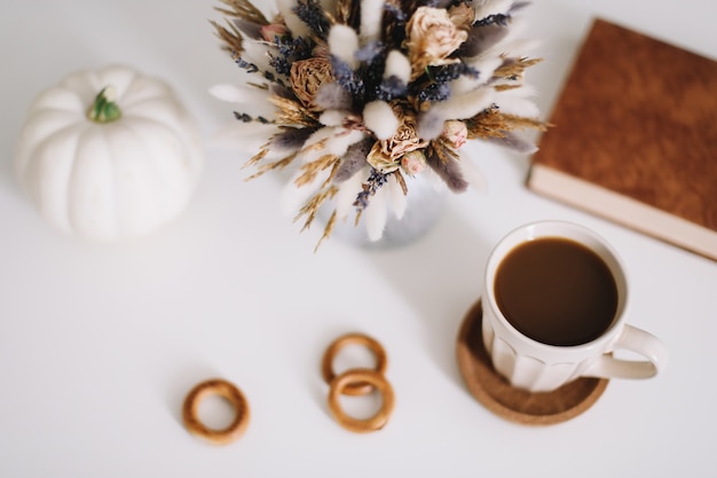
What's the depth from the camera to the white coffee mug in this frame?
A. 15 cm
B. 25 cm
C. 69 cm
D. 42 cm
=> C. 69 cm
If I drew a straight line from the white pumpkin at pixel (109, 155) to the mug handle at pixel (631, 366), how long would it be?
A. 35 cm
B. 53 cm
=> A. 35 cm
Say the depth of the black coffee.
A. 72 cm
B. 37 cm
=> A. 72 cm
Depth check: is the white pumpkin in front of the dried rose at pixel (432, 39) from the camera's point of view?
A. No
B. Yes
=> A. No
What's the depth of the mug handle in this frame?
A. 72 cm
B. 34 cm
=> A. 72 cm
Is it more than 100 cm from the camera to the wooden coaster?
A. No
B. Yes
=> A. No
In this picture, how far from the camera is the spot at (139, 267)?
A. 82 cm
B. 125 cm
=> A. 82 cm
